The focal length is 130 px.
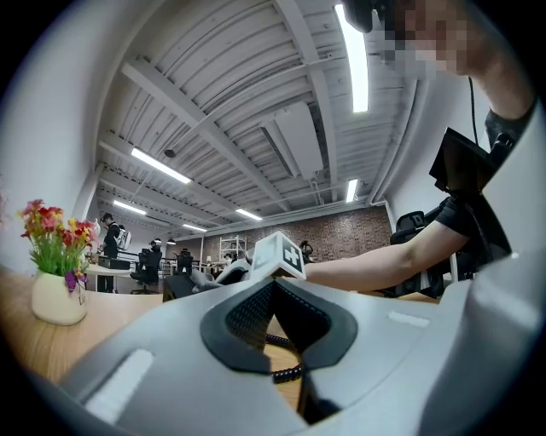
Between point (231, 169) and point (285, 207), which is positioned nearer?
point (231, 169)

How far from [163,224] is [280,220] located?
4982 millimetres

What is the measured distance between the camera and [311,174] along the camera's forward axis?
2.71 meters

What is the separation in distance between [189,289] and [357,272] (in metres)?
0.36

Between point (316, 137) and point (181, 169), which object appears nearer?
point (316, 137)

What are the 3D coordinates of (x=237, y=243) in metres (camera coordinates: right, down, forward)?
(-1.317, 1.012, 4.620)

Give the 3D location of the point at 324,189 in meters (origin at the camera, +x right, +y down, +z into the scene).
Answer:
(1.397, -0.745, 3.321)

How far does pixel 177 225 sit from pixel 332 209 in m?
6.22

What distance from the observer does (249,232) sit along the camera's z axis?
16.080 feet

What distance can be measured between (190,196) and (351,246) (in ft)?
17.34

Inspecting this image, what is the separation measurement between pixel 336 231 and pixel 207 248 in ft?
16.14

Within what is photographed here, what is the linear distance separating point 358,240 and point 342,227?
0.67 metres

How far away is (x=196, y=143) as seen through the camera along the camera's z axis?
6.656 ft

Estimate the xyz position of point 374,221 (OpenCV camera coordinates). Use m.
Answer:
(3.351, 0.169, 3.642)

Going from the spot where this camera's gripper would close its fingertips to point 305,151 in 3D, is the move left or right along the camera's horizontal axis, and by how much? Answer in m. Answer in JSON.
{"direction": "right", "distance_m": 0.570}

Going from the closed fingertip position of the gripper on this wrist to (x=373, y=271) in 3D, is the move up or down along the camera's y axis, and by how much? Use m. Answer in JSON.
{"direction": "down", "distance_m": 0.059}

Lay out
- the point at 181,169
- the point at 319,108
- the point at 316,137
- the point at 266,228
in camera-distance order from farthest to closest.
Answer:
the point at 266,228 → the point at 181,169 → the point at 316,137 → the point at 319,108

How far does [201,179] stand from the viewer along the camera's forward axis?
302.1 cm

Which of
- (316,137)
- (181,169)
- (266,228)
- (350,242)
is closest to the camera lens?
(316,137)

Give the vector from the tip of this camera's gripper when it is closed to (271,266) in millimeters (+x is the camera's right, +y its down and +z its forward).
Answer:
(-10, 15, 57)

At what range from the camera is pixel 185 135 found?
1496 millimetres

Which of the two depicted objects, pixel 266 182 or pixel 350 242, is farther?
pixel 350 242

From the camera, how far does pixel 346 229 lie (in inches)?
153.15

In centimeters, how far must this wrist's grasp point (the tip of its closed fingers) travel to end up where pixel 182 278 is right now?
29.3

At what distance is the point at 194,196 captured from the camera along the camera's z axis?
11.787ft

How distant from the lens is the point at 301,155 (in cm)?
219.1

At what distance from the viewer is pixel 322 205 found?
13.792 feet
